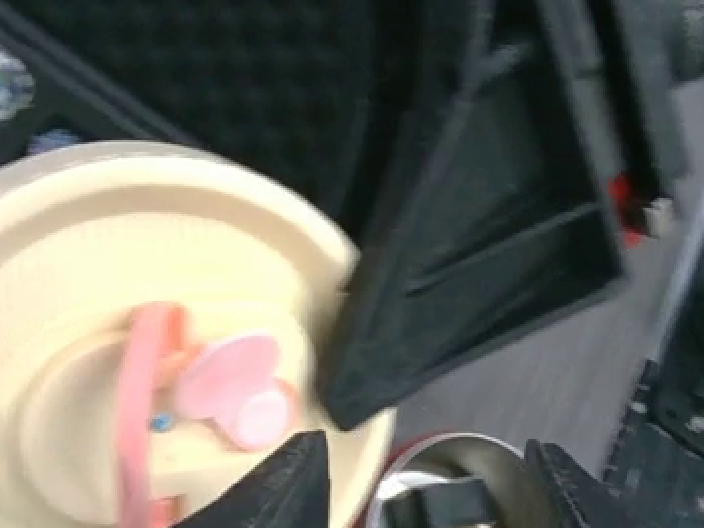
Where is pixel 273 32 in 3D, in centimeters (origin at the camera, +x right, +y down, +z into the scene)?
(-3.7, -11.5, 44.7)

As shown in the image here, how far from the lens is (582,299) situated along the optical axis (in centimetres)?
20.5

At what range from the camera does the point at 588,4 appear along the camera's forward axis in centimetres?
18.5

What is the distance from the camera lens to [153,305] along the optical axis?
18.0cm

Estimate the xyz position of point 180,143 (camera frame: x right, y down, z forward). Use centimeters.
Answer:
(-8.1, -5.7, 43.1)

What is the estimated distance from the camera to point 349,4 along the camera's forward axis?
0.217m

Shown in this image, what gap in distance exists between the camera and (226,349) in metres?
0.181

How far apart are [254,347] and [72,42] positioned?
304 mm

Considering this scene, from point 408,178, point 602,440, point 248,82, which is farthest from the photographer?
point 602,440

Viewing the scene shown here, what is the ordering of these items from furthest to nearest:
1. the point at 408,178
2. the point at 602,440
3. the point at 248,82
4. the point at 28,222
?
1. the point at 602,440
2. the point at 248,82
3. the point at 408,178
4. the point at 28,222

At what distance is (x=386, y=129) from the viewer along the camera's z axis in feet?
0.708

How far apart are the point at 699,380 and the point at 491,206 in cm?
43.6

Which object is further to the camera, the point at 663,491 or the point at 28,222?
the point at 663,491

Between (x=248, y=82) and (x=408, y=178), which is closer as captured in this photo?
(x=408, y=178)

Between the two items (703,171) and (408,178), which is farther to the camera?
(703,171)

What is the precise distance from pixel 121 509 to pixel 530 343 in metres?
0.392

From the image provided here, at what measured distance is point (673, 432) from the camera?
0.547m

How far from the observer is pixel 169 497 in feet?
0.620

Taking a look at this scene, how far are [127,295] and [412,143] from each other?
0.068 m

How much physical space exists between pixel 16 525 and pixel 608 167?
0.149m

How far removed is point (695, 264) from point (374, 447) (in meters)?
0.480

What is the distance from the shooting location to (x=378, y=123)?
21.5 cm

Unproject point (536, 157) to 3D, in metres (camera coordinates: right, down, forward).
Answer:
(0.044, -0.025, 0.201)
